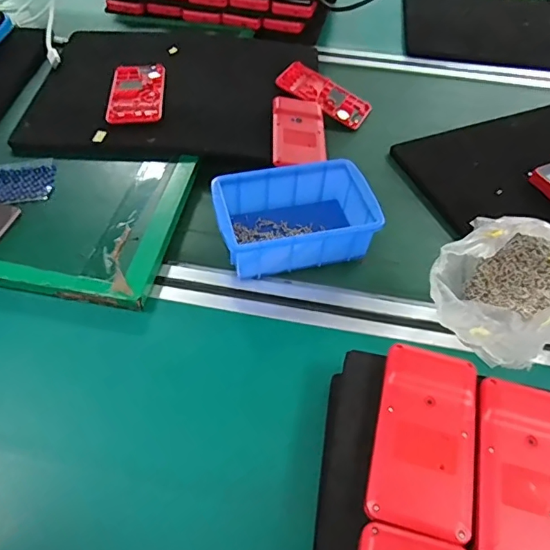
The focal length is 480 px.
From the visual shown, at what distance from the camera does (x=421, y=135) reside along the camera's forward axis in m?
0.600

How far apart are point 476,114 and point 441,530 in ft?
1.728

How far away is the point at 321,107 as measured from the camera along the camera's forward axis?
608 millimetres

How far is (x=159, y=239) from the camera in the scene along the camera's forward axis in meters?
0.469

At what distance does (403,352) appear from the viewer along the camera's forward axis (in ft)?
1.154

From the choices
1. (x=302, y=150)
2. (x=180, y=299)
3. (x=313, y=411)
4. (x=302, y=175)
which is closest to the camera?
(x=313, y=411)

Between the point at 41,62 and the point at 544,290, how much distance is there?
2.133 feet

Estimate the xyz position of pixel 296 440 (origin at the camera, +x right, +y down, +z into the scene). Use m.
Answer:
(0.017, 0.127, 0.372)

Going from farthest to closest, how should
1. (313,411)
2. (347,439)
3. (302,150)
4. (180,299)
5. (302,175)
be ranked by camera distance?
(302,150) > (302,175) > (180,299) > (313,411) > (347,439)

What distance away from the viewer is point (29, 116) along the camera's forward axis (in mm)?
557

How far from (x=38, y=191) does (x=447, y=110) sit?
0.514 meters

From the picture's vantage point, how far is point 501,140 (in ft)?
1.947

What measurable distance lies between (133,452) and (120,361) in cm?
7.6

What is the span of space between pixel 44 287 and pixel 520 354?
1.284ft

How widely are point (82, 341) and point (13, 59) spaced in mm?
464

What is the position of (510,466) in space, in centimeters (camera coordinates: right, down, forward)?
(14.8, 12.0, 30.9)

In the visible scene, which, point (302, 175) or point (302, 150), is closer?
point (302, 175)

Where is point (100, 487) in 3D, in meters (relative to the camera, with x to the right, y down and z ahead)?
(-0.132, 0.161, 0.364)

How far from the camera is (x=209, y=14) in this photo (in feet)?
2.450

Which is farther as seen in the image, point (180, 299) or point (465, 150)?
point (465, 150)

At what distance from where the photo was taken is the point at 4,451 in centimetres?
37.4

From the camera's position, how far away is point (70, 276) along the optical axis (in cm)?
43.2

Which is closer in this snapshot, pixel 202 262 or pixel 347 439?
pixel 347 439
